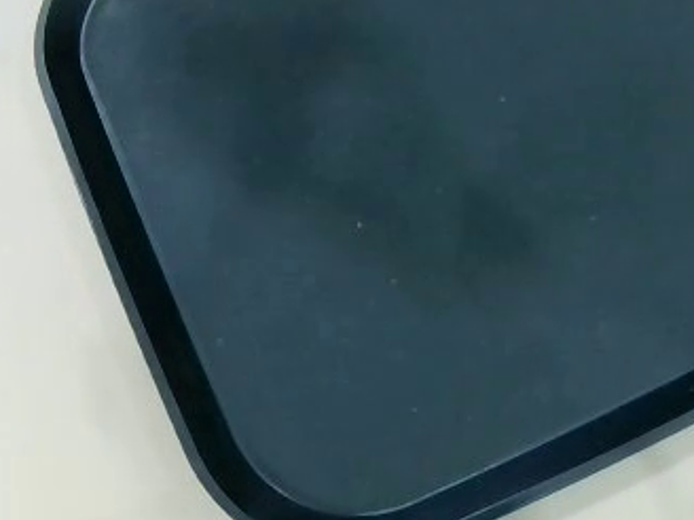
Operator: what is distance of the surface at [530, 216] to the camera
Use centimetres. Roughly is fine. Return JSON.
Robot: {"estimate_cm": 25}
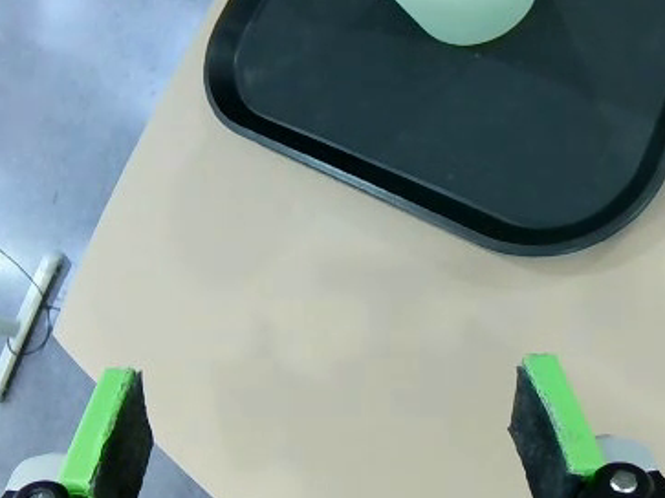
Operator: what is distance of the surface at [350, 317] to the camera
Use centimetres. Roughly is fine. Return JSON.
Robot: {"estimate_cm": 31}
